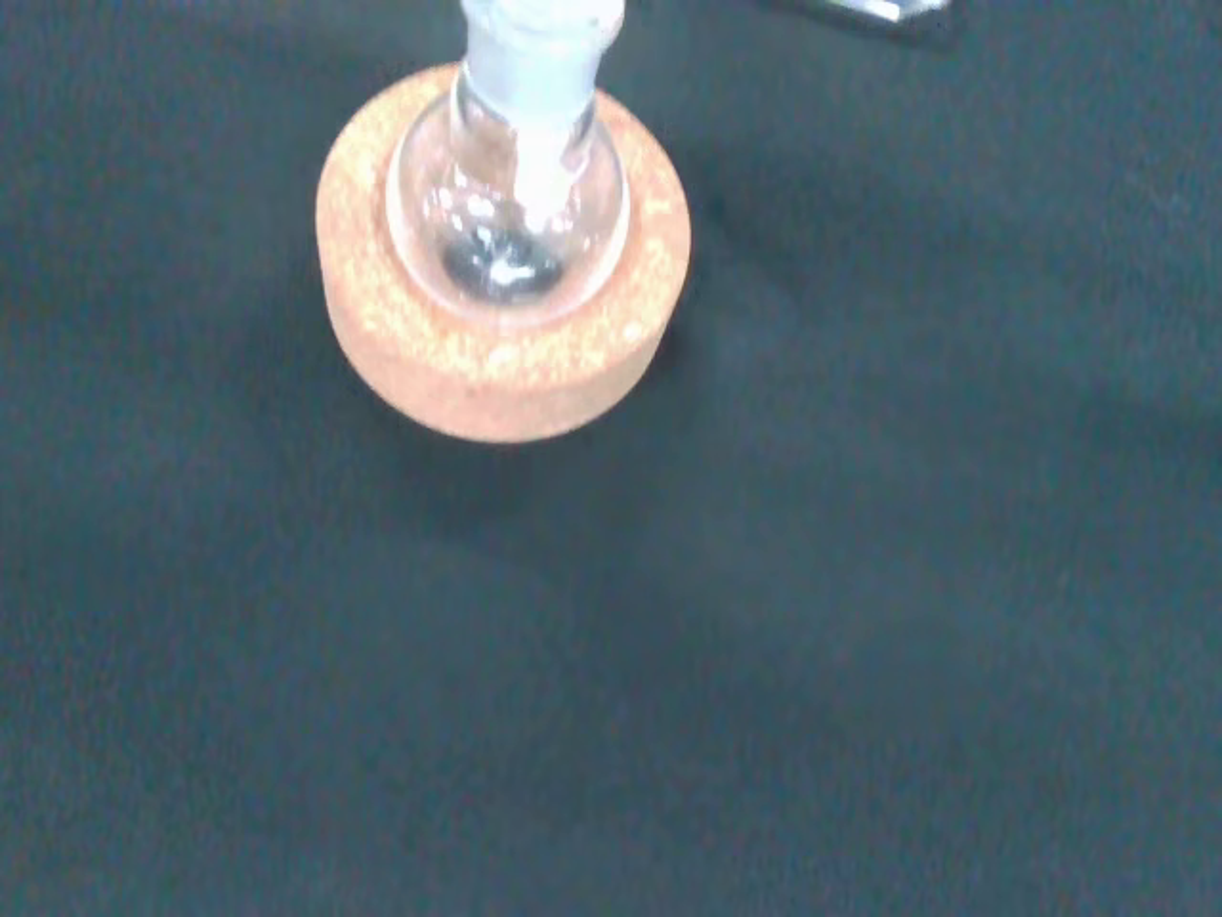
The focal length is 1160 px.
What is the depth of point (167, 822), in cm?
21.8
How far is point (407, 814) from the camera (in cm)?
22.6
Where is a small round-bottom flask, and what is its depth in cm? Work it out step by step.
Location: (506, 182)
Edge pixels: (392, 164), (621, 164)
Size in pixels = 621 − 392 = 229 px
True size ≈ 4.6 cm
Depth = focal length × true size / size in pixels = 1160 × 4.6 / 229 = 23.3 cm
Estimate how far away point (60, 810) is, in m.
0.216
